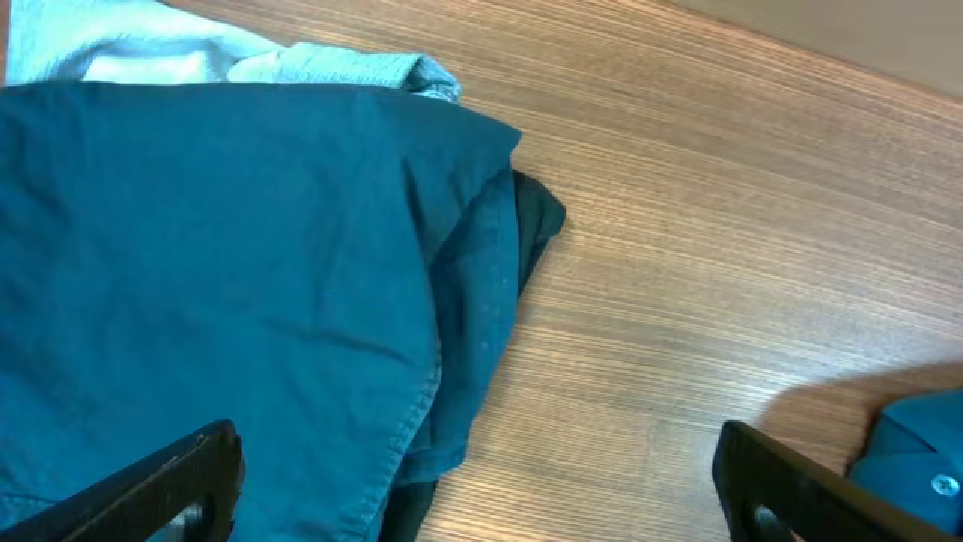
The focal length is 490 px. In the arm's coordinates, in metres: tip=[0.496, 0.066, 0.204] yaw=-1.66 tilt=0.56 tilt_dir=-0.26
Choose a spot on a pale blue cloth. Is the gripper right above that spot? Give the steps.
Pale blue cloth: at (82, 39)
Going straight down, the gripper lands at: (446, 364)
Offset right in the image ≈ -0.183 m
Offset up in the image ≈ 0.159 m
Image right, in the arm's axes = (cos(yaw), sin(yaw)) = (cos(-1.66), sin(-1.66)) = (-0.089, -0.996)
Image up, in the arm's axes = (-sin(yaw), cos(yaw)) = (0.996, -0.089)
Move = offset right * image right + offset up * image up = -0.183 * (-0.089, -0.996) + 0.159 * (0.996, -0.089) = (0.175, 0.168) m
New position = tip + move = (0.496, 0.066) + (0.175, 0.168) = (0.671, 0.234) m
Distance to move = sqrt(0.175^2 + 0.168^2) = 0.243 m
Lined up (within 0.02 m)? 0.243 >= 0.02, so no
